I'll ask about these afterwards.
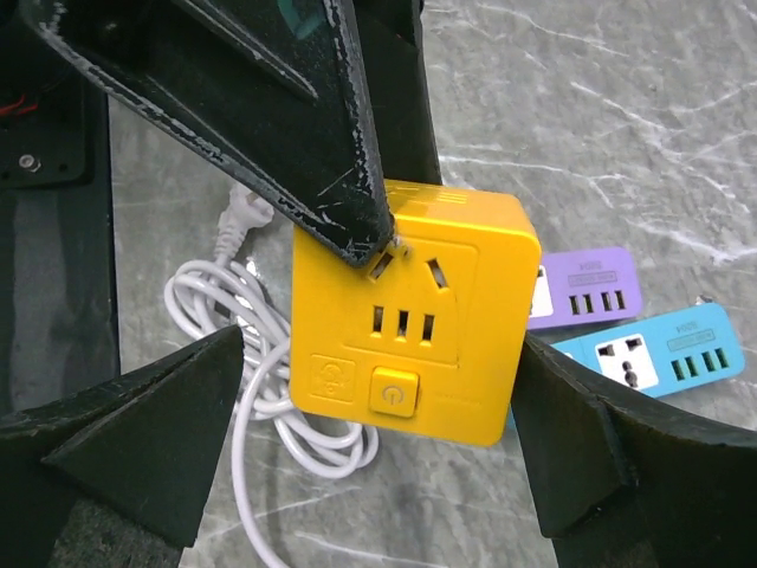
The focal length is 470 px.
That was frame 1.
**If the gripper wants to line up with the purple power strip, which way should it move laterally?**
right

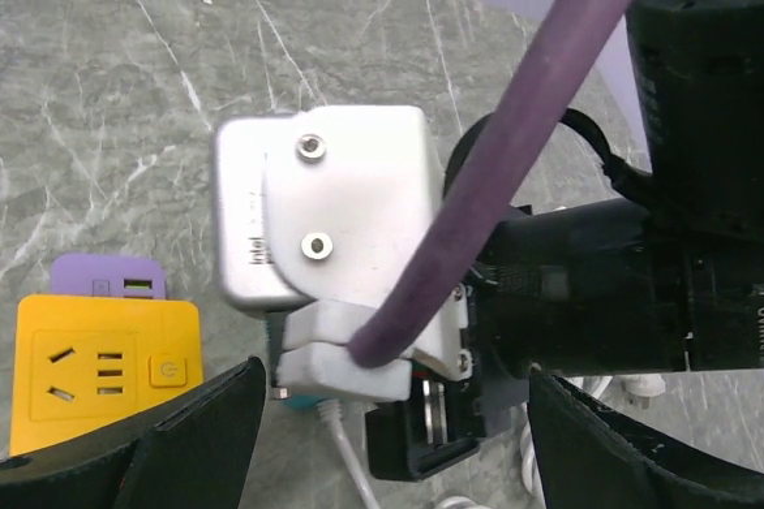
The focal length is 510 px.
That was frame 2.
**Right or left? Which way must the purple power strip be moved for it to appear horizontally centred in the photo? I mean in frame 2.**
right

